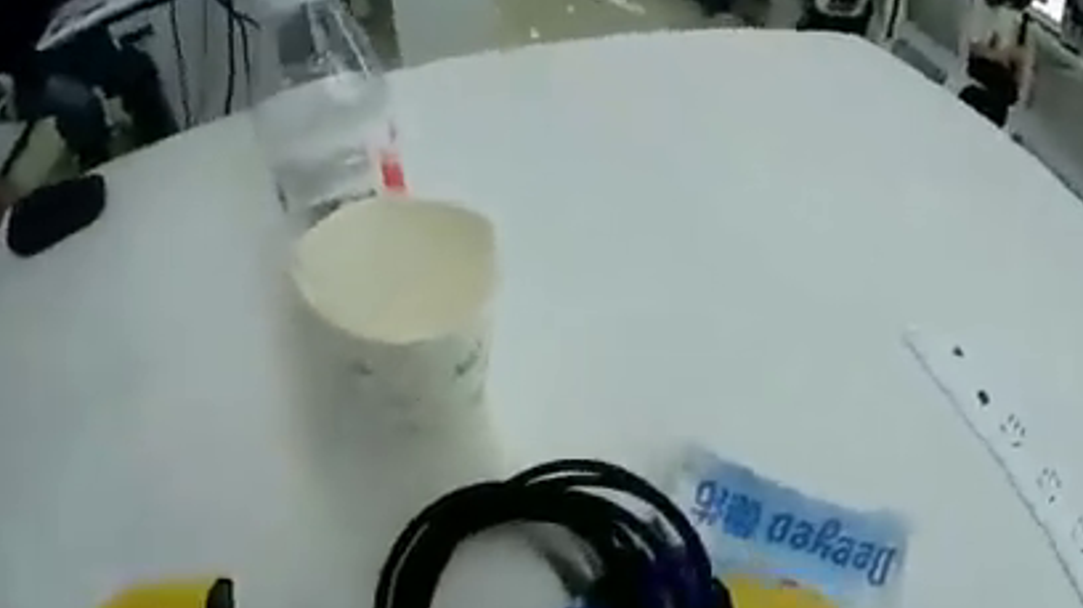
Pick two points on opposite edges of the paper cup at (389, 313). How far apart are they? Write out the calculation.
Real span ≈ 5.5 cm
Endpoints: (311, 313), (489, 313)
Apparent span = 489 − 311 = 178 px
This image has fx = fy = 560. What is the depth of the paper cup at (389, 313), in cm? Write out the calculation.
Depth = focal length × real span ÷ apparent span = 560 × 5.5 ÷ 178 = 17.3 cm
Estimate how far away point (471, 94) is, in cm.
44.3
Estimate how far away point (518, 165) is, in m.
0.365
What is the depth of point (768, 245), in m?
0.306
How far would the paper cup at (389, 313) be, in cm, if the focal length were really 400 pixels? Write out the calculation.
Depth = focal length × real span ÷ apparent span = 400 × 5.5 ÷ 178 = 12.4 cm
